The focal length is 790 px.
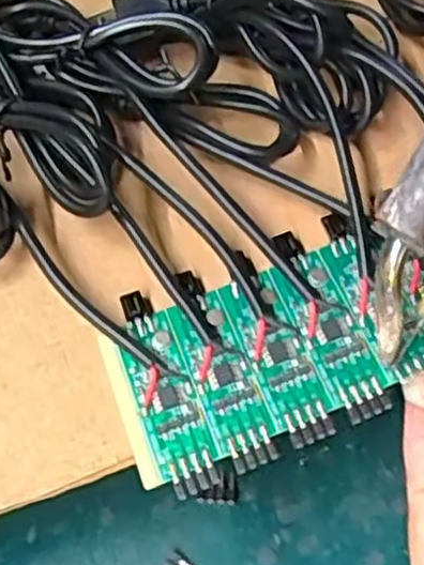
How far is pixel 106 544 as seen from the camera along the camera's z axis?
8.17 inches

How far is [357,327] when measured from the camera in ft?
0.614

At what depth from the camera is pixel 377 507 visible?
8.04 inches

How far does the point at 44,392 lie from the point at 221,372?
4.1 centimetres

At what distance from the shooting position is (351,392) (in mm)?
181

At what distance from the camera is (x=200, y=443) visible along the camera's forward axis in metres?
0.178

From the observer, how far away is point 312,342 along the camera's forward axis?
0.612 ft

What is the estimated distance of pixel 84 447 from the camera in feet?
0.598

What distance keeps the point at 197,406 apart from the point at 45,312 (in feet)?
0.149

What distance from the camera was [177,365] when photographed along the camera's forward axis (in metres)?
0.187

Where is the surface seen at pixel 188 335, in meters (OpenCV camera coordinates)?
(-0.005, 0.012, 0.190)

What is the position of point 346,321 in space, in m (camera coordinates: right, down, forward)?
(0.031, 0.009, 0.188)

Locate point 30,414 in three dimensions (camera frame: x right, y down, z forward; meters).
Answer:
(-0.041, 0.029, 0.187)

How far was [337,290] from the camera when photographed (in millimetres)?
191
